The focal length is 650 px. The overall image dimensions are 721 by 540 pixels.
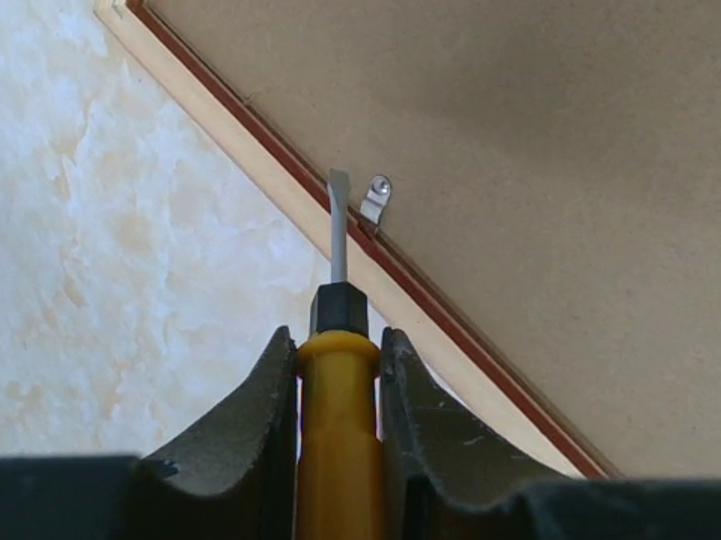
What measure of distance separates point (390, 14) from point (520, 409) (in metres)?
0.126

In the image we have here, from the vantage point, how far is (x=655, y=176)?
16.7cm

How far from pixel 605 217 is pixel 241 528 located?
0.144 meters

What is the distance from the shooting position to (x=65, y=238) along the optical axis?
335mm

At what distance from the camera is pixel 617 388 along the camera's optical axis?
19.5cm

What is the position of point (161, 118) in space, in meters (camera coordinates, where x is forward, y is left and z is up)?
(0.264, 0.082, 0.063)

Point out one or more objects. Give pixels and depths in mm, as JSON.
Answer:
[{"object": "screwdriver", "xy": [340, 427], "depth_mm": 113}, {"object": "clip", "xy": [377, 199], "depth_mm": 214}]

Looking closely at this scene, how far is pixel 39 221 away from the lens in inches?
13.42

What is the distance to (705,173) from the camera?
0.527 feet

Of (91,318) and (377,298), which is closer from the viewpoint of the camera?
(377,298)

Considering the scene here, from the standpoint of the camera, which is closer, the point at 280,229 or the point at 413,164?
the point at 413,164

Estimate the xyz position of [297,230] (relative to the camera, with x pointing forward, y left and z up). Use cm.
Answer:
(24.9, 2.4, 1.5)

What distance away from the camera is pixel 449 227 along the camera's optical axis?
20.5 cm

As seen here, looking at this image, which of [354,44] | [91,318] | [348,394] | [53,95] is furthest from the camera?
[91,318]

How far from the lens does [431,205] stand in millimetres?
205

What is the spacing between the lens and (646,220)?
172 millimetres

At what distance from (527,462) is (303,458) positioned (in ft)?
0.151

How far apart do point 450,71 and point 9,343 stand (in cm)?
35.7
